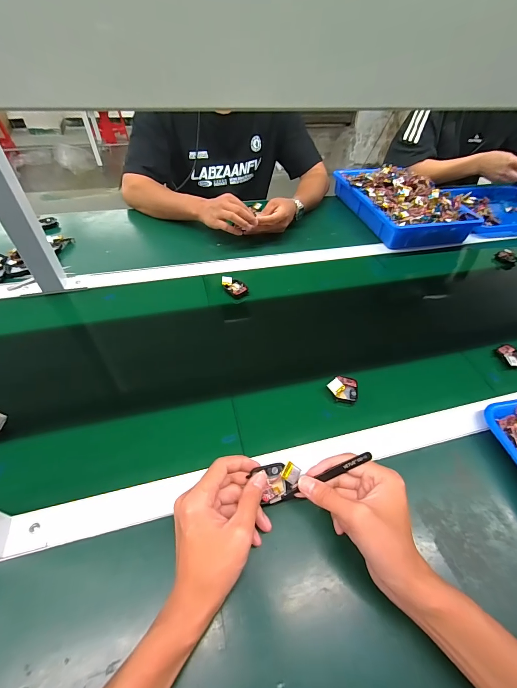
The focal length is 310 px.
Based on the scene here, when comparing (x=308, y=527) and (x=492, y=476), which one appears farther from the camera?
(x=492, y=476)

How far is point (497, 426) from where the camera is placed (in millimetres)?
409

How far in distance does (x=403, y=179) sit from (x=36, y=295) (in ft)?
2.99

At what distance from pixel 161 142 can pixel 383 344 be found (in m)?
1.14

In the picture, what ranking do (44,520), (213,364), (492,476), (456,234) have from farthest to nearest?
(213,364), (456,234), (492,476), (44,520)

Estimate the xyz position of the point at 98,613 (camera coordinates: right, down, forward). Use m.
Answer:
(-0.150, 0.253, 0.286)

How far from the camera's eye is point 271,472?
0.34 m

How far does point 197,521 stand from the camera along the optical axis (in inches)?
10.82

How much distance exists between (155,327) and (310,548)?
0.77m

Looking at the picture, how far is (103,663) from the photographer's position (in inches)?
10.56

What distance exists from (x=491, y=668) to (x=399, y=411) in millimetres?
262

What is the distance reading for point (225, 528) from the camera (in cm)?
27.6

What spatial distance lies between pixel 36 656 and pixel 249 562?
19.8cm

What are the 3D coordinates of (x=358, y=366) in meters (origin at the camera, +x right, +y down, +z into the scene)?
(0.469, 0.106, 1.435)

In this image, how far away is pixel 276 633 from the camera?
0.938 ft

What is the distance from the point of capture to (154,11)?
508 millimetres

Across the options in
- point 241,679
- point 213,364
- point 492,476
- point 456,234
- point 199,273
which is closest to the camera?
point 241,679

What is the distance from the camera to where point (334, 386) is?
1.486 feet

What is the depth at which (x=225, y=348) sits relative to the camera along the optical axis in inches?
45.90

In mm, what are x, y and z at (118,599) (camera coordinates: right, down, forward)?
(-135, 246, 294)

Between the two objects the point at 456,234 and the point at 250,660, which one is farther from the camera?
the point at 456,234

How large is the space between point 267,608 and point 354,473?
0.510 ft
